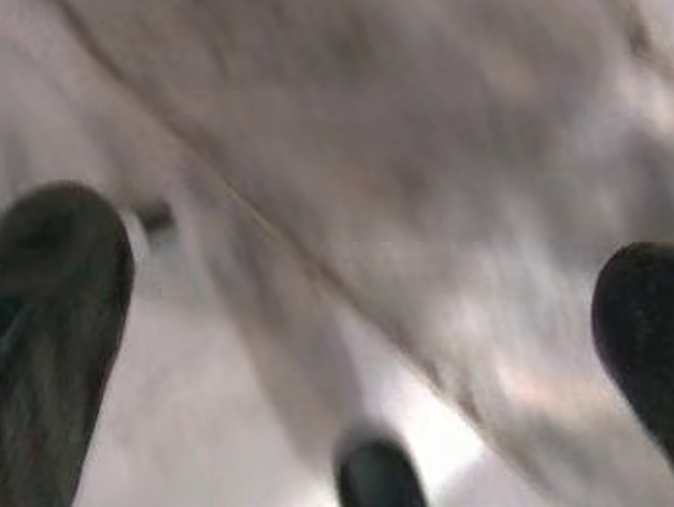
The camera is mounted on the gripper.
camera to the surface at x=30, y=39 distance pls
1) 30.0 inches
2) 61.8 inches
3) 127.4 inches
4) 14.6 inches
1
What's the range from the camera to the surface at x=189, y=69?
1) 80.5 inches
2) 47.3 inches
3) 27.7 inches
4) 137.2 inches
3
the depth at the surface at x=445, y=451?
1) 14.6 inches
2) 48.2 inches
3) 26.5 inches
3
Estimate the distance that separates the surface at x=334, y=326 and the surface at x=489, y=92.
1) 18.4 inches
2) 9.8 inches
2
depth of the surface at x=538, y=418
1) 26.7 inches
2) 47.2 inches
1
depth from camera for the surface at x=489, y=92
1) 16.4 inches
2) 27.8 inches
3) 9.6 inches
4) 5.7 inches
2
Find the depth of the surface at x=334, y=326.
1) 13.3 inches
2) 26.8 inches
2
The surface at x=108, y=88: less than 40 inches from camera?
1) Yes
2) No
1
